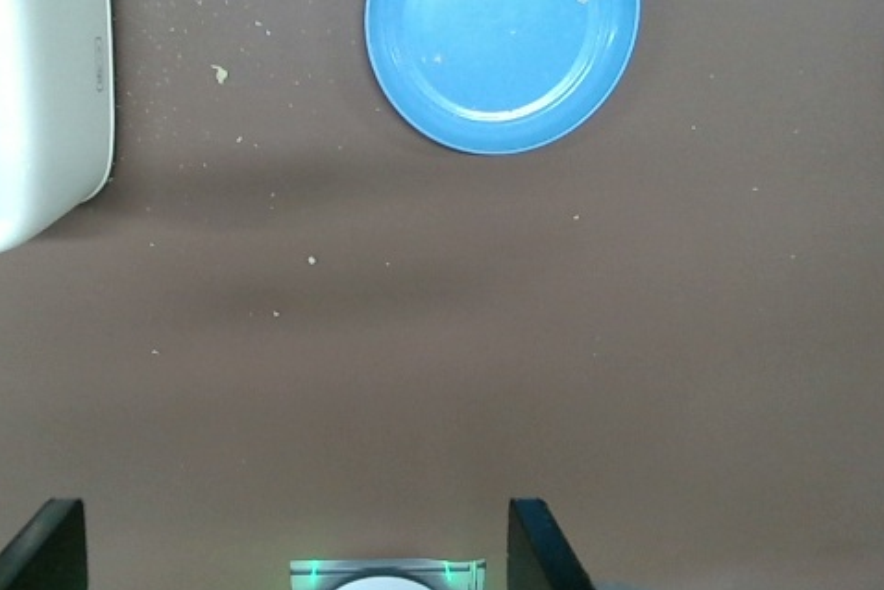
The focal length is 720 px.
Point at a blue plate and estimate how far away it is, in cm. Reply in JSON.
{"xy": [500, 23], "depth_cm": 53.4}
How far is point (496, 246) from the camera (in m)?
0.600
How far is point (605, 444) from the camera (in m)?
0.665
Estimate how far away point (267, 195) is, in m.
0.585
